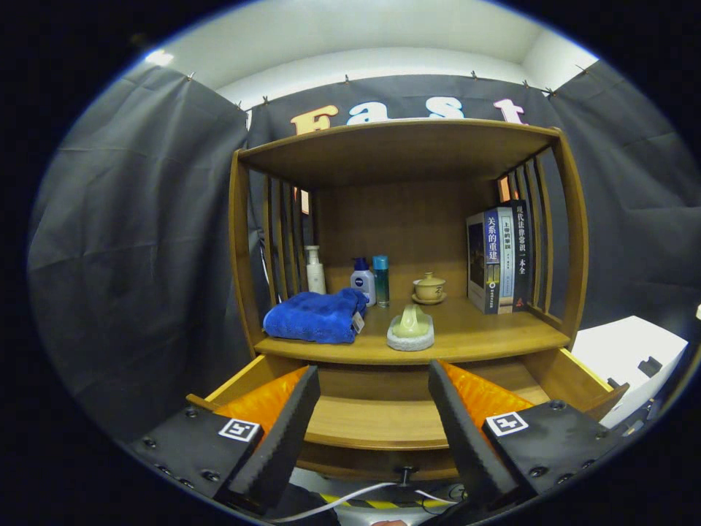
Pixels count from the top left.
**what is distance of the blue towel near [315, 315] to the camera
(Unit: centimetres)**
40.0

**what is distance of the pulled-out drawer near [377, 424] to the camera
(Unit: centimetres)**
30.6

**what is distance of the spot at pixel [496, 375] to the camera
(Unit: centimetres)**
37.7

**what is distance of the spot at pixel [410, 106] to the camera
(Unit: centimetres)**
105.1

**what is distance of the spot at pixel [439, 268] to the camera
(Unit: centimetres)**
64.3

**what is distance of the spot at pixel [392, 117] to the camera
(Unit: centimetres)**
108.2

